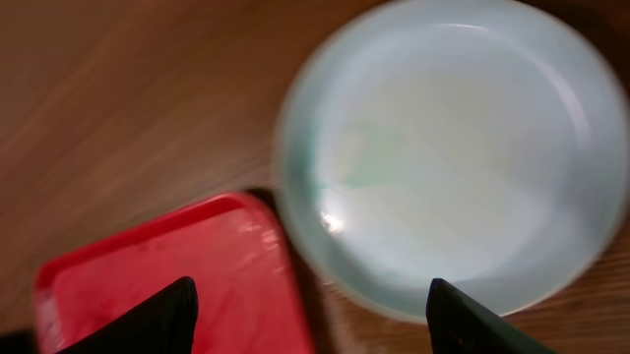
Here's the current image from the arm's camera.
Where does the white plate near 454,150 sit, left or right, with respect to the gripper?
right
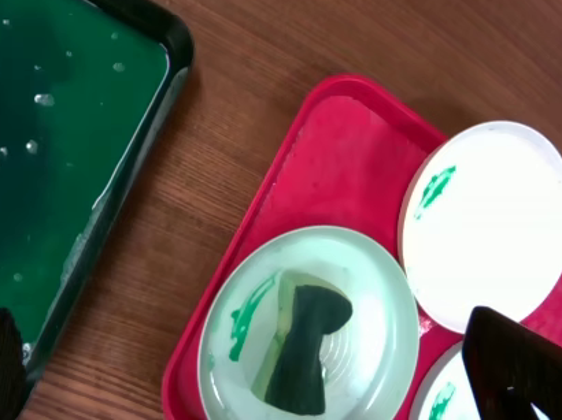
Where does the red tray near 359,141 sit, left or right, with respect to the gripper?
right
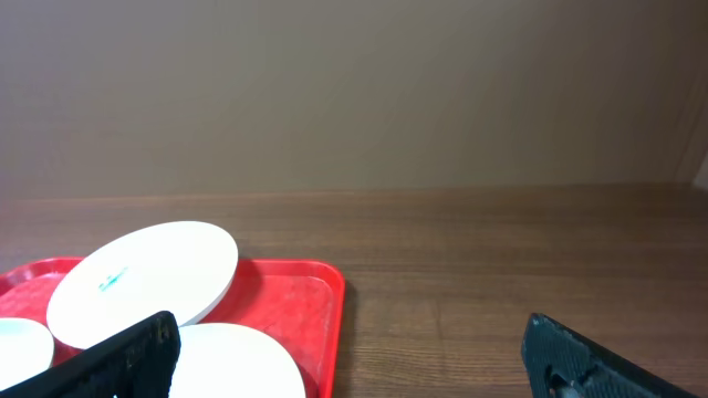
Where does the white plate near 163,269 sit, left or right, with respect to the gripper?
left
